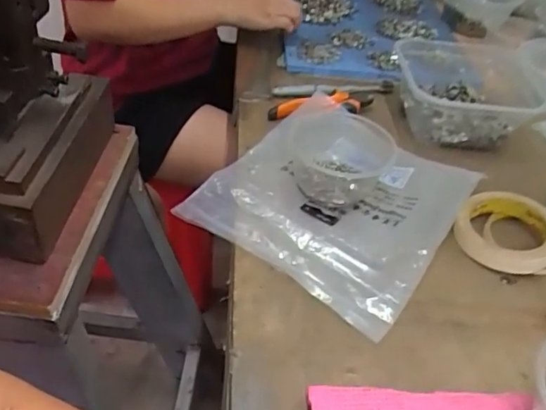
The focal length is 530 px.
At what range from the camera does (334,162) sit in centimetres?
60.9

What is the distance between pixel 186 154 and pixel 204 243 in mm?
295

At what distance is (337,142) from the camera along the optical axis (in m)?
0.625

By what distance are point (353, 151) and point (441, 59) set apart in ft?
0.889

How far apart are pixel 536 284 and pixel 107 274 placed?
0.954m

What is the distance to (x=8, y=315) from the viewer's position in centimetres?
48.5

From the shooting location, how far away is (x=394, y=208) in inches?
22.48

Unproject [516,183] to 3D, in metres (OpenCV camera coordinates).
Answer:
(0.305, -0.027, 0.668)

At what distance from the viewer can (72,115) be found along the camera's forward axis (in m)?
0.554

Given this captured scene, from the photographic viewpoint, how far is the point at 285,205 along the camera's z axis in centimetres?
55.5

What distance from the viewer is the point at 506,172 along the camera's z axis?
67.1cm

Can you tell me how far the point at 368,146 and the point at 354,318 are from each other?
23.5 centimetres

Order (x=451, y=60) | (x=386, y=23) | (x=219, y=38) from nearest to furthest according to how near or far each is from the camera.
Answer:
(x=451, y=60) < (x=386, y=23) < (x=219, y=38)

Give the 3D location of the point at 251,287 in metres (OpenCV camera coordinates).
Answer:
(-0.019, 0.074, 0.476)

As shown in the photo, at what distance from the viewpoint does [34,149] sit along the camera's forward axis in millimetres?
493

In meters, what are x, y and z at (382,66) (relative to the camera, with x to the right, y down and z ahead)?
(0.161, -0.205, 0.777)

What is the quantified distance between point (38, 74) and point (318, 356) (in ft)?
1.196

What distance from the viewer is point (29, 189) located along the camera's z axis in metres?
0.467

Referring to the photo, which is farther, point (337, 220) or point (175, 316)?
point (175, 316)

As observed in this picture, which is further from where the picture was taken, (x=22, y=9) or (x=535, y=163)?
(x=535, y=163)

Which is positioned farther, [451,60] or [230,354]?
[451,60]

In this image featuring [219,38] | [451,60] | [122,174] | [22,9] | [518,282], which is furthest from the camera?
[219,38]

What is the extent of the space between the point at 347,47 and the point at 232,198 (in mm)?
387
